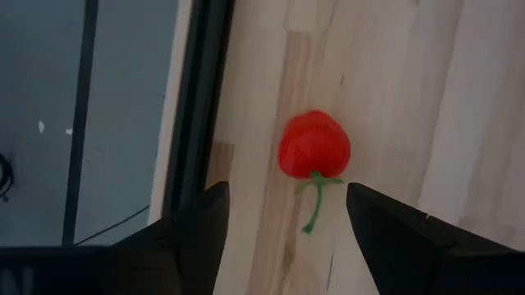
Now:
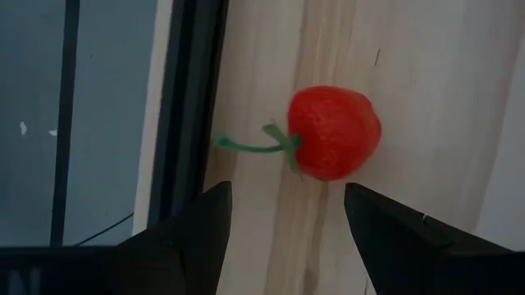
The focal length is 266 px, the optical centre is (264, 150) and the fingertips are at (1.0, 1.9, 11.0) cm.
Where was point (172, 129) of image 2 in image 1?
[185, 131]
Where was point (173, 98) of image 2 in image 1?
[186, 100]
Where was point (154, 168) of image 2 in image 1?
[169, 165]
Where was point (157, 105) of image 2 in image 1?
[174, 104]
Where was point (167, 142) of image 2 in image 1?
[181, 142]
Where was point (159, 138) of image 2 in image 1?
[175, 139]
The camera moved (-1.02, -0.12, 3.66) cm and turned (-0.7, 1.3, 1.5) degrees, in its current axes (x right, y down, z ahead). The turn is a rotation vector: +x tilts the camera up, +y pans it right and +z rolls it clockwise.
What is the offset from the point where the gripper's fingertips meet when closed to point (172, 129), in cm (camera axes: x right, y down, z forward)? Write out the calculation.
Same point in image 1: (185, 131)
Lens distortion: small
Corrected for the turn = (185, 131) rotated by (0.7, -1.3, -1.5) degrees = (178, 130)
Parallax in x = 178 - 172 = 6 px, too small to triangulate
Depth: about 13.0 cm
Right of the camera = (x - centre x) * depth / focal length = (172 - 264) * 13.0 / 266 = -4.5 cm
Down from the camera = (y - centre y) * depth / focal length = (129 - 150) * 13.0 / 266 = -1.0 cm
Offset = (right, down, depth) - fingertips = (-4.5, -1.0, 13.0) - (1.0, 1.9, 11.0) = (-5.5, -2.9, 2.0) cm
Between the fingers? no
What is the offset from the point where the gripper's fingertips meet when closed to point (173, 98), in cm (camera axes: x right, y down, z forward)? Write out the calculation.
Same point in image 1: (186, 100)
Lens distortion: small
Corrected for the turn = (186, 100) rotated by (0.7, -1.3, -1.5) degrees = (178, 98)
Parallax in x = 178 - 173 = 5 px, too small to triangulate
Depth: about 12.9 cm
Right of the camera = (x - centre x) * depth / focal length = (173 - 264) * 12.9 / 266 = -4.4 cm
Down from the camera = (y - centre y) * depth / focal length = (98 - 150) * 12.9 / 266 = -2.5 cm
Offset = (right, down, depth) - fingertips = (-4.4, -2.5, 12.9) - (1.0, 1.9, 11.0) = (-5.4, -4.4, 1.9) cm
Between the fingers? no
